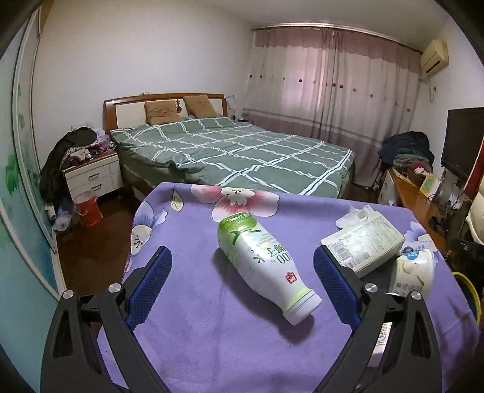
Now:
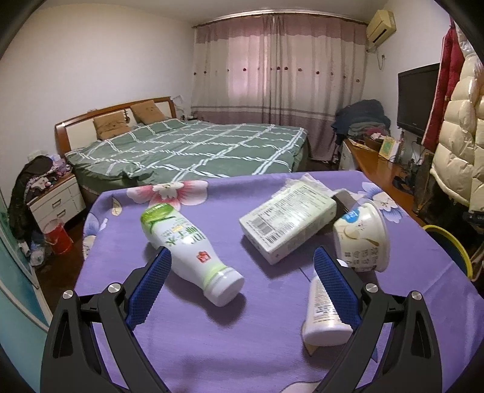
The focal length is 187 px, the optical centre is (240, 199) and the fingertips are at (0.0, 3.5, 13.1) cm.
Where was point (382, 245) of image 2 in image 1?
[426, 286]
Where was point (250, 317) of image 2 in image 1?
[317, 338]
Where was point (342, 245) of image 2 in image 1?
[397, 276]
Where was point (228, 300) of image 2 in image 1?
[301, 320]
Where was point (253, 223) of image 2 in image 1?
[333, 247]
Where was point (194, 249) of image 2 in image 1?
[283, 269]
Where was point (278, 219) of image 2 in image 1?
[356, 247]
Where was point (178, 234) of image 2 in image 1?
[266, 251]
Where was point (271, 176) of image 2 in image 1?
[337, 201]
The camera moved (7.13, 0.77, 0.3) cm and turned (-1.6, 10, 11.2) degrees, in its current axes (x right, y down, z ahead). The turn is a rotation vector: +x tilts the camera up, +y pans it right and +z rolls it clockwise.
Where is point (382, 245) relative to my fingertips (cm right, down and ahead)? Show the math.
Match in image 1: (426, 286)
Lens distortion: too large to triangulate
Estimated depth ≈ 14.3 cm
Right of the camera ≈ 14.3 cm
Down from the camera ≈ 4.7 cm
From the fingertips = (right, down, depth) − fingertips = (14.3, 4.7, 14.3) − (0.0, 3.5, 13.1) = (14.3, 1.2, 1.2) cm
Would the fingertips close on that exact spot? no
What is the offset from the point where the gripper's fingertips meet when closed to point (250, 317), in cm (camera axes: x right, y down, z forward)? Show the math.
Match in image 1: (317, 338)
Lens distortion: too large to triangulate
Estimated depth ≈ 15.6 cm
Right of the camera ≈ 1.0 cm
Down from the camera ≈ 11.6 cm
From the fingertips = (right, down, depth) − fingertips = (1.0, 11.6, 15.6) − (0.0, 3.5, 13.1) = (1.0, 8.1, 2.5) cm
Would the fingertips close on that exact spot? no
